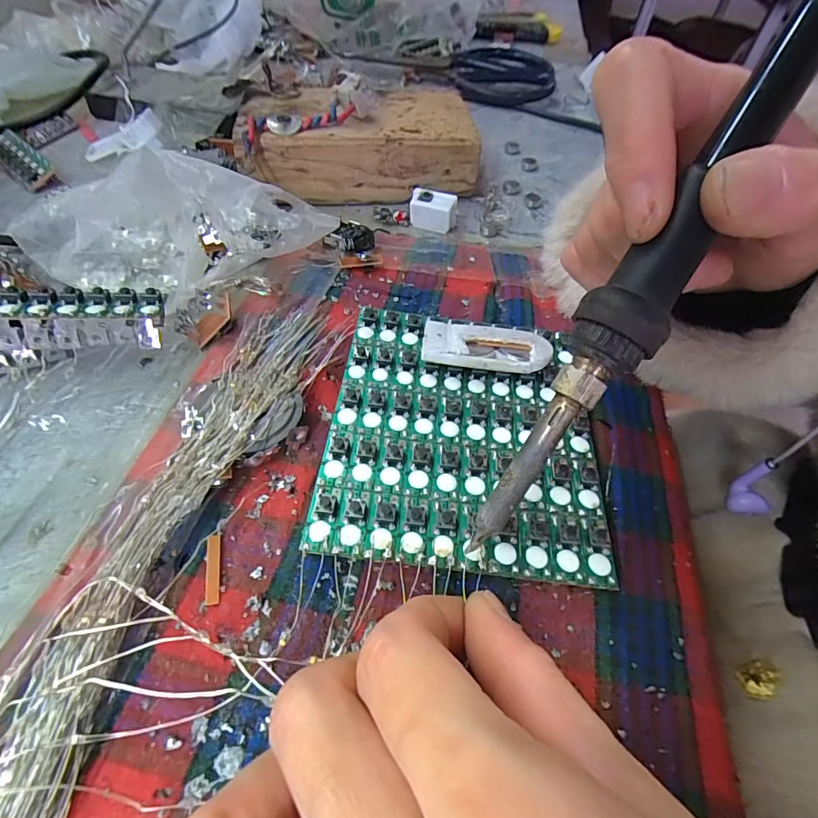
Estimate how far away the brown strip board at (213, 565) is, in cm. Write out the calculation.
Edge pixels: (213, 533), (212, 606)
Physical size ≈ 2.3 cm
Size in the image = √((213 - 212)² + (606 - 533)²) = 73 px
Focal length ≈ 450 px
Depth = focal length × physical size / size in the image = 450 × 2.3 / 73 = 14.2 cm
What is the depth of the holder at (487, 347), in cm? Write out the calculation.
Edge pixels: (422, 339), (553, 356)
Physical size ≈ 5.3 cm
Size in the image = √((553 - 422)² + (356 - 339)²) = 132 px
Depth = focal length × physical size / size in the image = 450 × 5.3 / 132 = 18.1 cm
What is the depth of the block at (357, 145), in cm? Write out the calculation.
Edge pixels: (233, 145), (481, 145)
Physical size ≈ 15.7 cm
Size in the image = 481 - 233 = 248 px
Depth = focal length × physical size / size in the image = 450 × 15.7 / 248 = 28.5 cm
